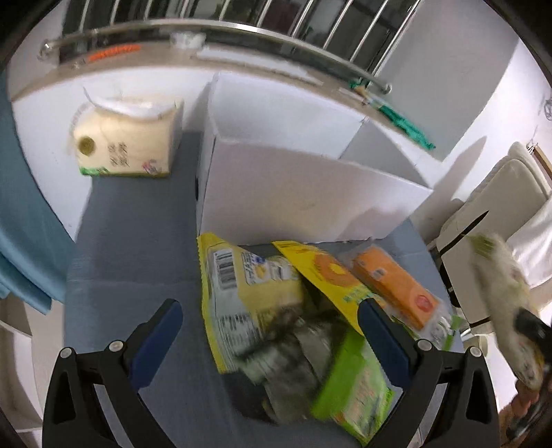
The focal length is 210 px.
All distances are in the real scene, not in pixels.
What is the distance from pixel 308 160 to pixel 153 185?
18.5 cm

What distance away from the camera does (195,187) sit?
0.235 metres

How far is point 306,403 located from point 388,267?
0.662ft

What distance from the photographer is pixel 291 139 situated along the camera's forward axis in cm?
34.2

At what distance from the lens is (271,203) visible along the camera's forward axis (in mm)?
173

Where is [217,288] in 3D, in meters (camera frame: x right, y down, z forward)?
(-0.037, 0.033, 0.137)

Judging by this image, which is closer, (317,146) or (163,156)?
(163,156)

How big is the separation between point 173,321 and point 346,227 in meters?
0.205

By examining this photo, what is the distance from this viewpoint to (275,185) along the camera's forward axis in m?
0.156

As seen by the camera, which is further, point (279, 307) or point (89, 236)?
point (89, 236)

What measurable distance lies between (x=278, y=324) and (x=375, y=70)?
3.628 ft

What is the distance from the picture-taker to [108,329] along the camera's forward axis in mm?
124

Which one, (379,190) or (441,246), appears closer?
(379,190)

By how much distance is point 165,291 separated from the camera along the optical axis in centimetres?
16.3

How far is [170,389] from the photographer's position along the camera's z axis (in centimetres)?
11.8

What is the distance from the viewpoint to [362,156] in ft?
1.136

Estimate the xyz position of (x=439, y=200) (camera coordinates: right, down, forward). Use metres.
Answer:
(0.773, -0.177, 0.742)

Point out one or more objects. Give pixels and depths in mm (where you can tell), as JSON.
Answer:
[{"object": "metal rail", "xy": [206, 24]}, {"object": "orange pack", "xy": [396, 289], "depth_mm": 212}, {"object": "white chair", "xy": [500, 214]}, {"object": "barcode", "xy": [225, 270], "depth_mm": 141}, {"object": "open white cardboard box", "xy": [310, 196], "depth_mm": 176}, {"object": "green pack", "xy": [351, 385], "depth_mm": 107}]
